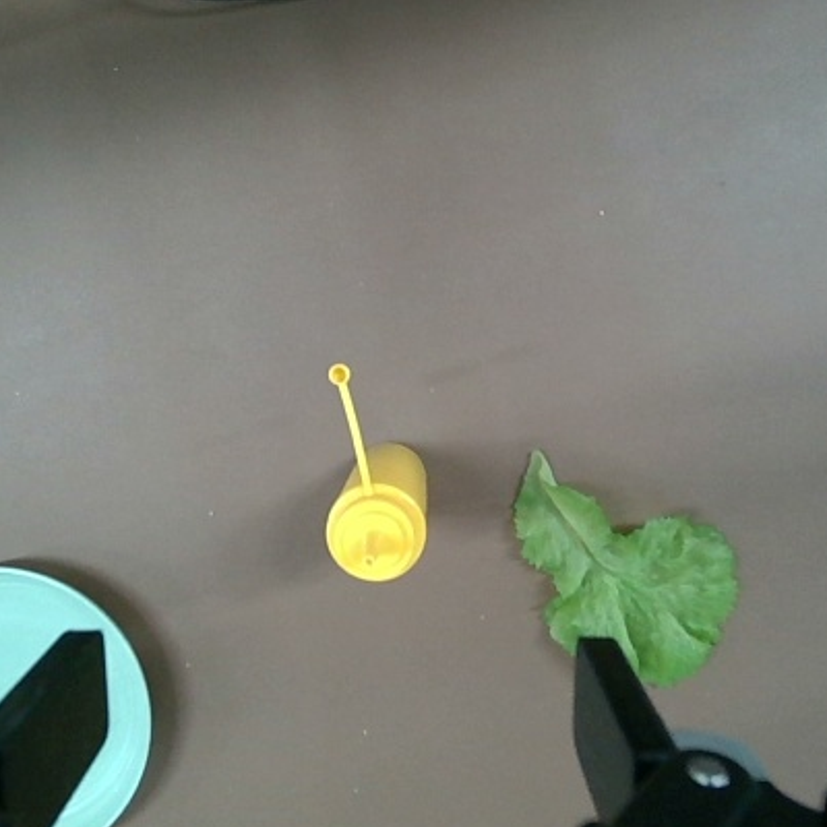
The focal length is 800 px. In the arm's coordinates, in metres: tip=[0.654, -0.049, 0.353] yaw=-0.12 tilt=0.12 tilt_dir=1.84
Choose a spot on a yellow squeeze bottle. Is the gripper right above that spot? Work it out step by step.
Yellow squeeze bottle: at (379, 522)
Spot straight below the gripper: (396, 483)
Gap right in the picture: about -0.007 m
Gap up in the picture: about -0.014 m
Picture right, in the arm's axes = (cos(yaw), sin(yaw)) = (cos(-0.12), sin(-0.12)) = (0.993, -0.120)
Picture up, in the arm's axes = (-sin(yaw), cos(yaw)) = (0.120, 0.993)
Move = gap right * picture right + gap up * picture up = -0.007 * (0.993, -0.120) + (-0.014) * (0.120, 0.993) = (-0.009, -0.013) m
New position = tip + move = (0.654, -0.049) + (-0.009, -0.013) = (0.645, -0.062) m
Length of the move = sqrt((-0.009)^2 + (-0.013)^2) = 0.016 m
Lined up (within 0.02 m)? 0.016 < 0.02, so yes
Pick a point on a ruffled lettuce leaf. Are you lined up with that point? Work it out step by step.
Ruffled lettuce leaf: at (631, 584)
Spot straight below the gripper: (396, 483)
Gap right in the picture: about 0.141 m
Gap up in the picture: about -0.084 m
Picture right, in the arm's axes = (cos(yaw), sin(yaw)) = (cos(-0.12), sin(-0.12)) = (0.993, -0.120)
Picture up, in the arm's axes = (-sin(yaw), cos(yaw)) = (0.120, 0.993)
Move = gap right * picture right + gap up * picture up = 0.141 * (0.993, -0.120) + (-0.084) * (0.120, 0.993) = (0.130, -0.100) m
New position = tip + move = (0.654, -0.049) + (0.130, -0.100) = (0.784, -0.149) m
Length of the move = sqrt(0.130^2 + (-0.100)^2) = 0.164 m
Lined up (within 0.02 m)? 0.164 >= 0.02, so no
